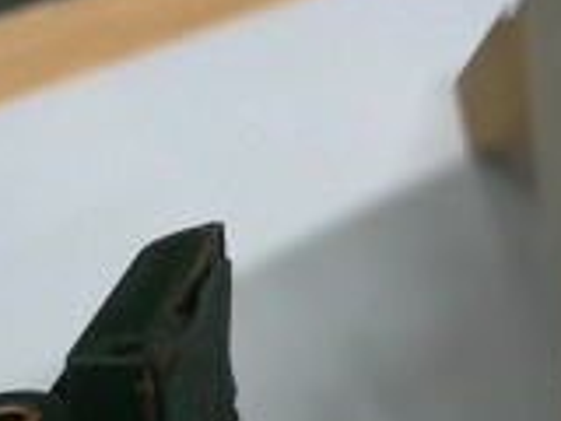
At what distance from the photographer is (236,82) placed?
359 mm

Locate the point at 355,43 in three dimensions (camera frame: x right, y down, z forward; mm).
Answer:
(38, -82, 380)

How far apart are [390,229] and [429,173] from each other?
0.04m

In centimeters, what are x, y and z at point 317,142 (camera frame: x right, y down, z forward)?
(1.6, -2.9, 33.1)

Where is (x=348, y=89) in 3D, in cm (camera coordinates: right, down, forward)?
(3.2, -5.6, 35.6)

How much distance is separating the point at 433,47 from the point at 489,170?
8.8 centimetres

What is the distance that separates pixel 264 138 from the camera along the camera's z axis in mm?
333

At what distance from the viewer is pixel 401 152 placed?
0.33 metres

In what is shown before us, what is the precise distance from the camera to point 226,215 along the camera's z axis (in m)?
0.30

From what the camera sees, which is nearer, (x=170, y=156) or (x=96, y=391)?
(x=96, y=391)

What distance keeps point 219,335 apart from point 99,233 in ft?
0.70

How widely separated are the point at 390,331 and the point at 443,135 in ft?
0.35

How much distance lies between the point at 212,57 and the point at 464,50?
123 mm

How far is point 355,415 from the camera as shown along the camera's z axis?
241 mm

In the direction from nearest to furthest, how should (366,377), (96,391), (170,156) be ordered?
(96,391), (366,377), (170,156)

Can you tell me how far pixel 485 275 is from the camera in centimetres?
27.9

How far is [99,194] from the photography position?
1.021 feet

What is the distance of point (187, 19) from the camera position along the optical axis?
1.403 feet

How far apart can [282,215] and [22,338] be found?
106mm

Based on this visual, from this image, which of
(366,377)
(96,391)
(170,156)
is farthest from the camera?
(170,156)

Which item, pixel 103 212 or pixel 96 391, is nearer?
pixel 96 391

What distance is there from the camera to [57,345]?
0.26 meters
